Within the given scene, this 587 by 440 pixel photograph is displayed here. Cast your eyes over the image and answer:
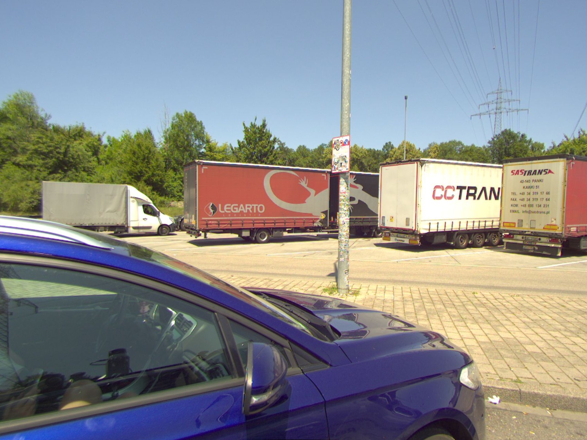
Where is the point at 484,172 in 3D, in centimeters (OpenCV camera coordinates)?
(959, -230, 1805)

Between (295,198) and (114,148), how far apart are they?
31.4 meters

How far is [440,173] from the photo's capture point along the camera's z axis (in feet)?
53.9

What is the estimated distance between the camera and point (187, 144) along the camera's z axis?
4049 cm

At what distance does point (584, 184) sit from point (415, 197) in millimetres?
6901

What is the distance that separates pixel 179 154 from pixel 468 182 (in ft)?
103

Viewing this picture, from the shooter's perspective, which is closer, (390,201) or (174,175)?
(390,201)

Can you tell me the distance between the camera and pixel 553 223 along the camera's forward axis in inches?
567

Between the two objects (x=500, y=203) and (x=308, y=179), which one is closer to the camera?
(x=500, y=203)

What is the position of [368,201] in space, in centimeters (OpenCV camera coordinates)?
(470, -111, 2274)

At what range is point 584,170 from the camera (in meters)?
15.0

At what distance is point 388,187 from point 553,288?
10.0 m

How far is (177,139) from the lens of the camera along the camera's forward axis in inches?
1628

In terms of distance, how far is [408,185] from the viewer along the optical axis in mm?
16116

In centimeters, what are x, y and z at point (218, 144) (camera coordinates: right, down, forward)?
(-930, -898, 4466)

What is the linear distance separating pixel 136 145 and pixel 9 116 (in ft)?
49.4

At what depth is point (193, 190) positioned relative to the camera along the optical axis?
17416 millimetres

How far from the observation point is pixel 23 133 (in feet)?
137

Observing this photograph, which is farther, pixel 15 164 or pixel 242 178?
pixel 15 164

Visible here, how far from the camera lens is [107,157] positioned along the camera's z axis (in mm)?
47682

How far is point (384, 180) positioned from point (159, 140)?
127ft

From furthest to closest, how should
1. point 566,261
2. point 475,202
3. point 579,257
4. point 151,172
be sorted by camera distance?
point 151,172, point 475,202, point 579,257, point 566,261

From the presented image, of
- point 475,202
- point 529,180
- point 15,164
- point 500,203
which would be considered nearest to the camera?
point 529,180
